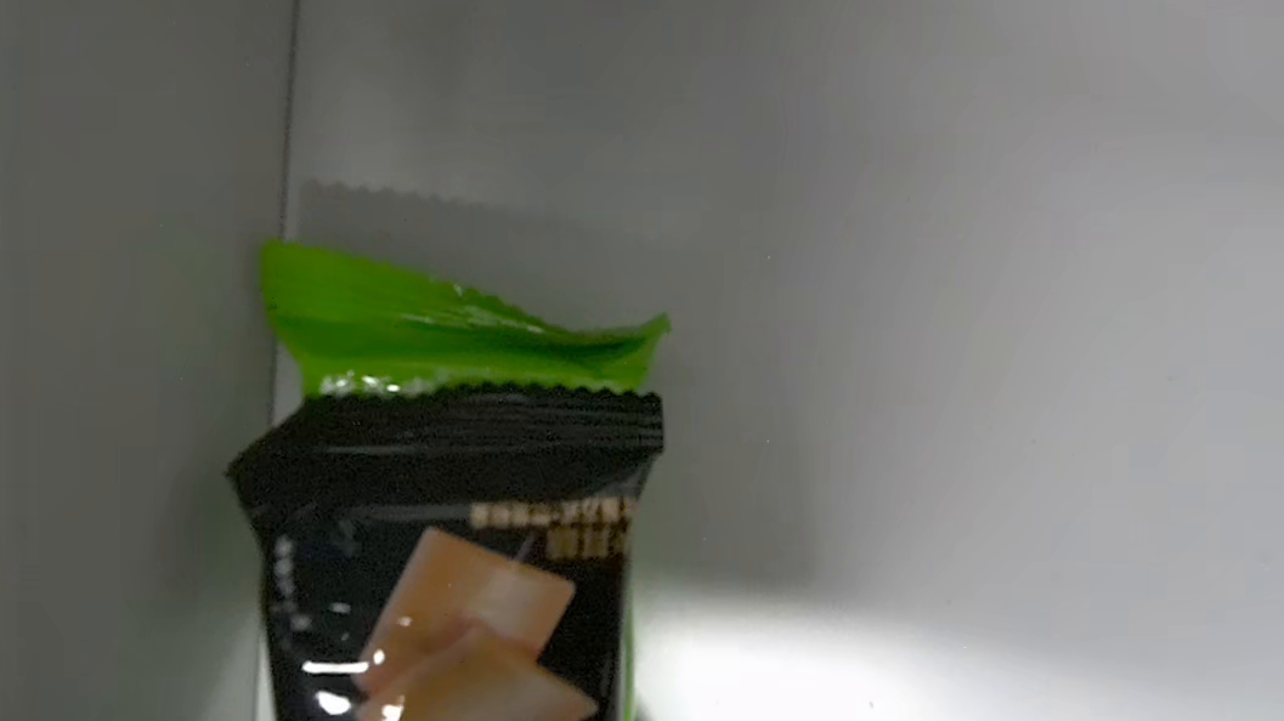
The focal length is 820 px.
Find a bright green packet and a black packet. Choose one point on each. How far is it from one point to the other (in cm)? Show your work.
Bright green packet: pixel (453, 324), depth ~ 10.8 cm
Black packet: pixel (468, 663), depth ~ 9.3 cm
Difference across the image ~ 3.8 cm
Depth difference = 10.8 - 9.3 = 1.5 cm
Total distance = sqrt(difference across the image**2 + depth difference**2) = sqrt(3.8**2 + 1.5**2) = 4.1 cm
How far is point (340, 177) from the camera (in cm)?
11.0
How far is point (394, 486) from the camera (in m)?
0.092
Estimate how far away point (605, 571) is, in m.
0.093
